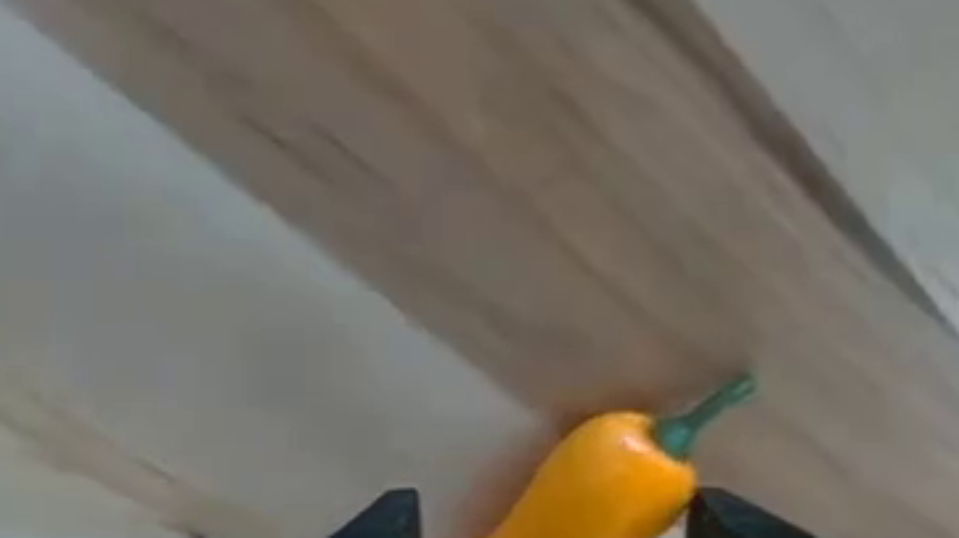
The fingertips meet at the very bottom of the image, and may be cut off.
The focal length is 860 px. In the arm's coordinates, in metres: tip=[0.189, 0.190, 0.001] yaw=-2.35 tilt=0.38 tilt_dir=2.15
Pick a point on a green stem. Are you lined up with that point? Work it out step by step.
Green stem: at (682, 430)
Where the gripper would land: (572, 520)
Offset right in the picture: about 0.013 m
Offset up in the picture: about 0.010 m
Picture right, in the arm's axes = (cos(yaw), sin(yaw)) = (cos(-2.35), sin(-2.35)) = (-0.703, -0.711)
Picture up, in the arm's axes = (-sin(yaw), cos(yaw)) = (0.711, -0.703)
Move = offset right * picture right + offset up * picture up = 0.013 * (-0.703, -0.711) + 0.010 * (0.711, -0.703) = (-0.002, -0.016) m
Goal = tip + move = (0.189, 0.190) + (-0.002, -0.016) = (0.187, 0.174) m
Length of the move = sqrt((-0.002)^2 + (-0.016)^2) = 0.016 m
Lined up (within 0.02 m)? 0.016 < 0.02, so yes
